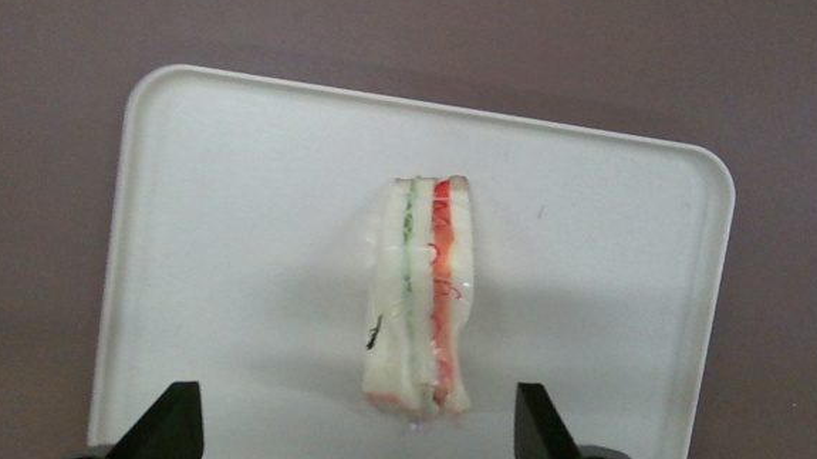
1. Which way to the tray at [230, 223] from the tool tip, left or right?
left
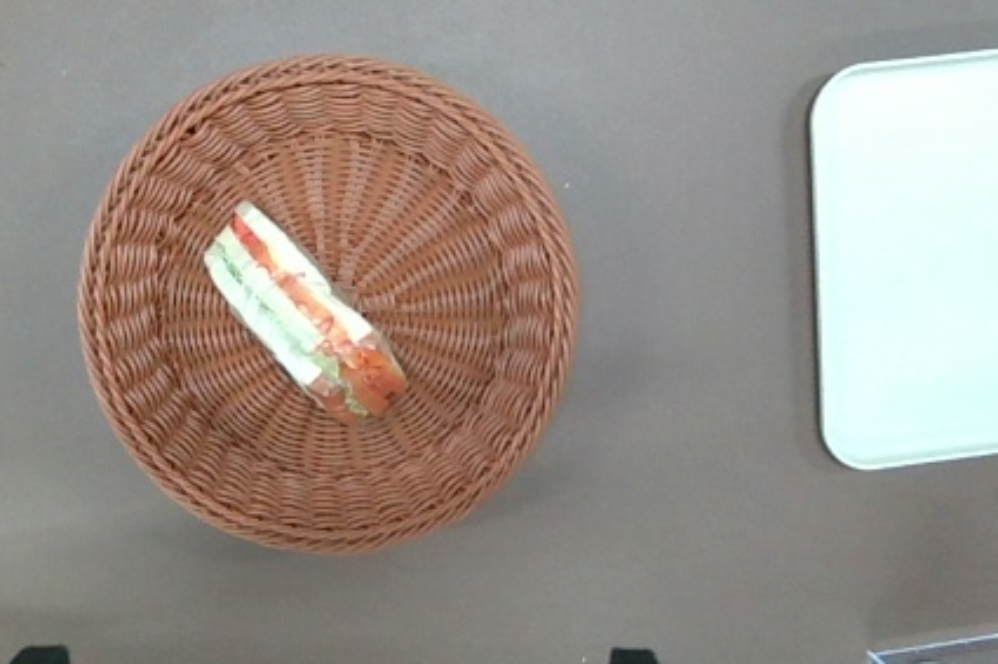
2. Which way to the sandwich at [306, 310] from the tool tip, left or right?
left
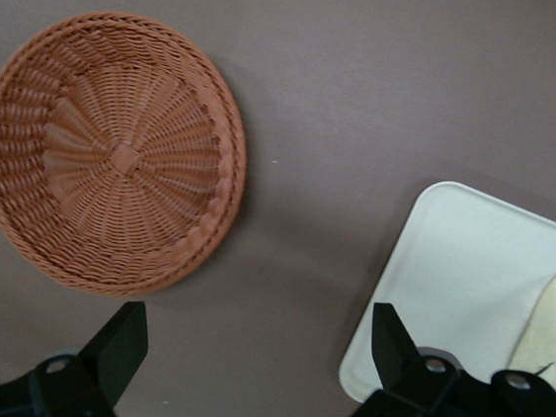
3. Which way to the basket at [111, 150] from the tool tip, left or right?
left
